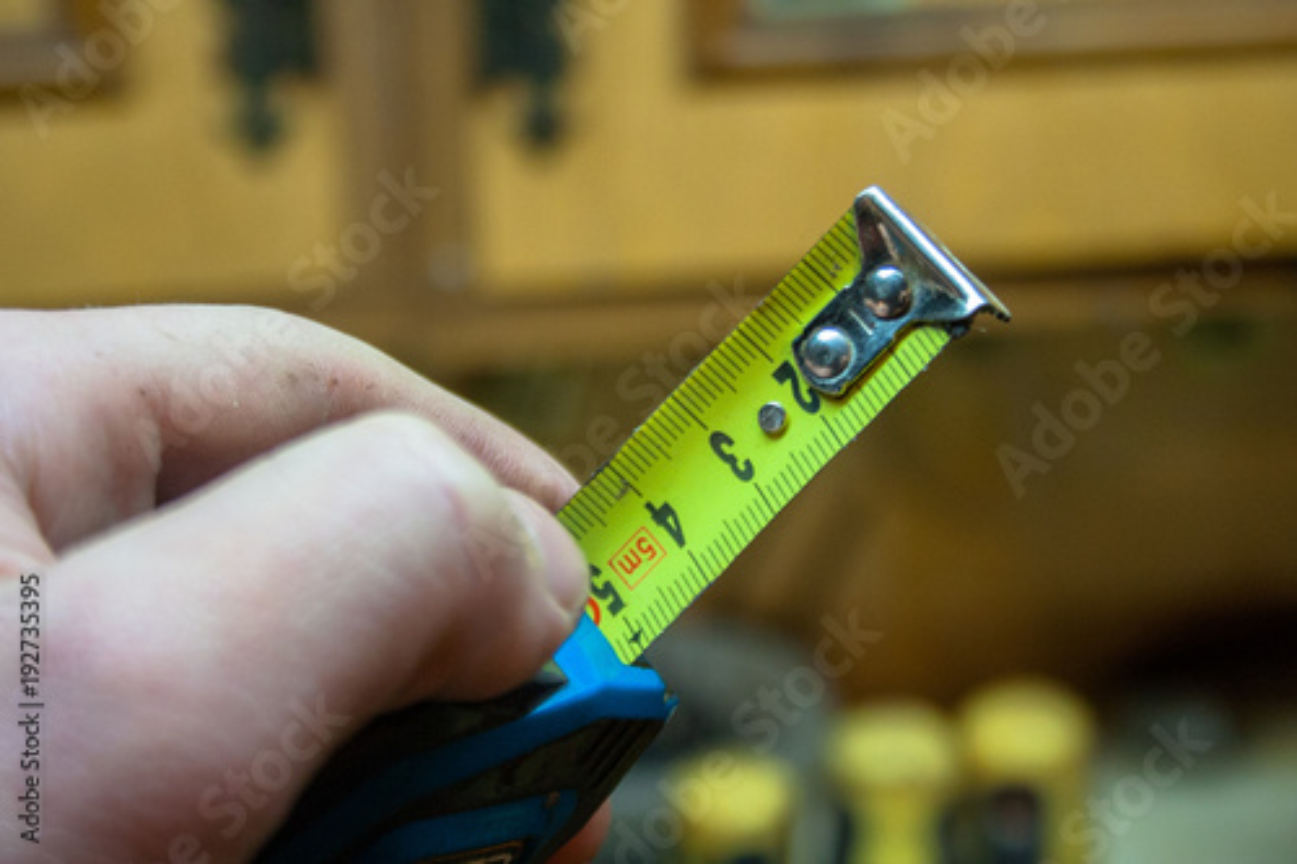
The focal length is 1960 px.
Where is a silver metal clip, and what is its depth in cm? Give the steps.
Position in the image: (888, 297)
Endpoints: (805, 377), (942, 247)
Apparent span = sqrt((942 - 805)**2 + (377 - 247)**2) = 189 px
True span ~ 1.4 cm
Distance = focal length * true span / apparent span = 1960 * 1.4 / 189 = 14.5 cm
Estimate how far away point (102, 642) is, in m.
0.12
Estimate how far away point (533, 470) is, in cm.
16.9
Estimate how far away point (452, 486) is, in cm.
12.5
